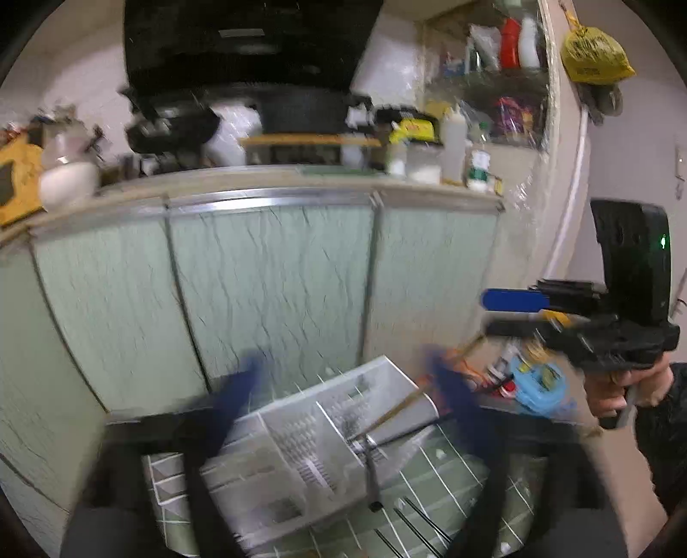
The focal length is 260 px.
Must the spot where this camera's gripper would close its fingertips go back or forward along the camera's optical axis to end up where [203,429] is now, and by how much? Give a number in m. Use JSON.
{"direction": "back", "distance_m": 0.059}

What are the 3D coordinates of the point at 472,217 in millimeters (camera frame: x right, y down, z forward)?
(362, -192, 669)

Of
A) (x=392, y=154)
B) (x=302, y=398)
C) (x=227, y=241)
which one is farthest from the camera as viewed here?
(x=392, y=154)

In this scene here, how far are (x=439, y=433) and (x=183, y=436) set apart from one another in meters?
0.41

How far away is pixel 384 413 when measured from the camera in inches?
10.47

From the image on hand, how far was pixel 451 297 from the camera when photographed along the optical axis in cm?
77.7

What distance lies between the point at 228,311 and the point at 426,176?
0.59 metres

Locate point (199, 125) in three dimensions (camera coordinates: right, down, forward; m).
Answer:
(-0.398, -0.443, 0.551)

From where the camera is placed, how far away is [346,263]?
0.61m

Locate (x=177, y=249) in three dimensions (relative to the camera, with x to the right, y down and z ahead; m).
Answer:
(-0.343, -0.075, 0.464)

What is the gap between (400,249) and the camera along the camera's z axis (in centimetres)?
62.8

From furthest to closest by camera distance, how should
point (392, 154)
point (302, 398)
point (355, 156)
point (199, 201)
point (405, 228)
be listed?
point (355, 156), point (392, 154), point (405, 228), point (199, 201), point (302, 398)

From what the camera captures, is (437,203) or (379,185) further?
(437,203)

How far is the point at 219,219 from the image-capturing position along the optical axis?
471 mm

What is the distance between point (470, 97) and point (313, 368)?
1125 mm

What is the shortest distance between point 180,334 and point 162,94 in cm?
88.8

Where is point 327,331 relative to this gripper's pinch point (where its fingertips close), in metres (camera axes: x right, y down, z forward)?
(-0.043, 0.085, 0.554)

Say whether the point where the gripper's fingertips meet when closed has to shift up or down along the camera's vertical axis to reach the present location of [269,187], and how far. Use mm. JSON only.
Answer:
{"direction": "up", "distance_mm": 228}

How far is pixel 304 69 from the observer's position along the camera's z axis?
0.72 metres

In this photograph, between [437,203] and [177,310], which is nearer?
[177,310]

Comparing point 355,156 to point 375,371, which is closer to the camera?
point 375,371

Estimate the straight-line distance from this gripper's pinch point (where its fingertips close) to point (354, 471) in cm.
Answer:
11.1

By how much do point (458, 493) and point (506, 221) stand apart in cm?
73.9

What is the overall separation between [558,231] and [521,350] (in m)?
0.44

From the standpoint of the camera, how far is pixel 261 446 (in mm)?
158

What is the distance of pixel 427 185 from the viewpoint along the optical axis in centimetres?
59.4

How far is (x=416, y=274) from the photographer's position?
680 millimetres
